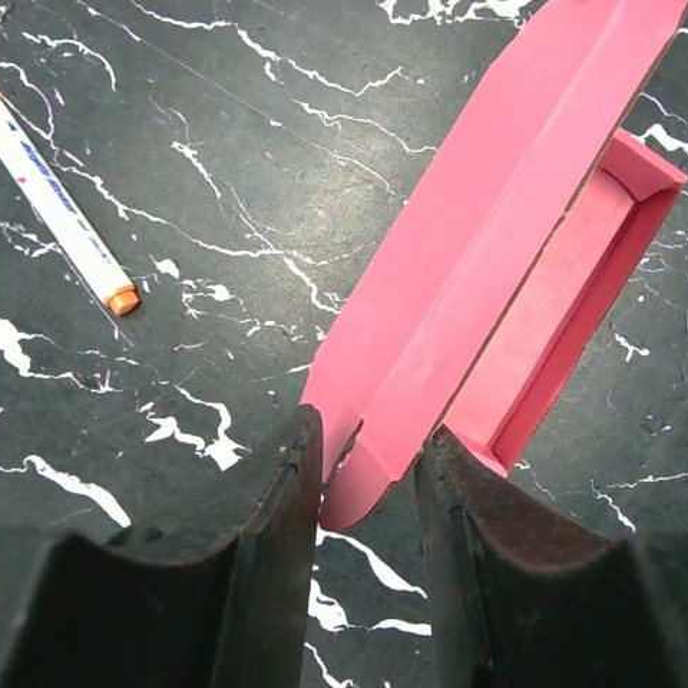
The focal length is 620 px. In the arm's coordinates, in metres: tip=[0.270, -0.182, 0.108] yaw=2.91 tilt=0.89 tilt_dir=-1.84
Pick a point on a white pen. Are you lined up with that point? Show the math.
White pen: pixel (55, 207)
Where the gripper would land if lowered vertically: (365, 423)
Error right in the image ≈ -0.112 m
Error up in the image ≈ 0.070 m
Image right, in the arm's axes = (cos(yaw), sin(yaw)) = (cos(2.91), sin(2.91)) = (-0.973, 0.230)
Image up, in the arm's axes = (-sin(yaw), cos(yaw)) = (-0.230, -0.973)
Move = error right × image right + error up × image up = -0.112 × (-0.973, 0.230) + 0.070 × (-0.230, -0.973) = (0.093, -0.094) m
Goal = tip + move = (0.270, -0.182) + (0.093, -0.094) = (0.363, -0.276) m
Length of the move = √(0.093² + (-0.094)²) = 0.132 m
Lined up (within 0.02 m)? 0.132 ≥ 0.02, so no
